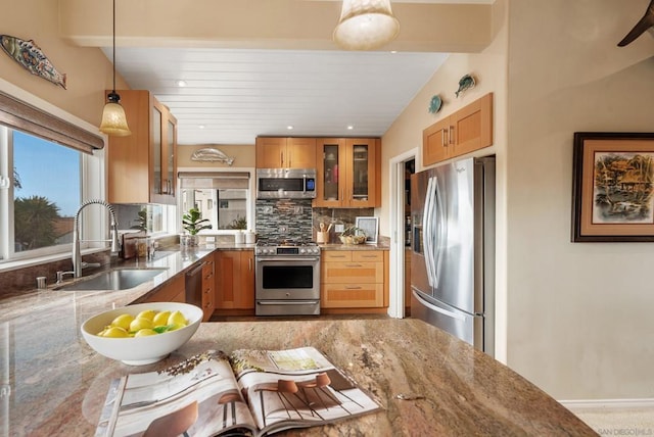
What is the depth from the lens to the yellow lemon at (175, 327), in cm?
82.0
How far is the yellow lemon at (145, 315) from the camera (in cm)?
87.0
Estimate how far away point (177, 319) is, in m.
0.844
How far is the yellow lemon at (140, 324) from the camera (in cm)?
81.6
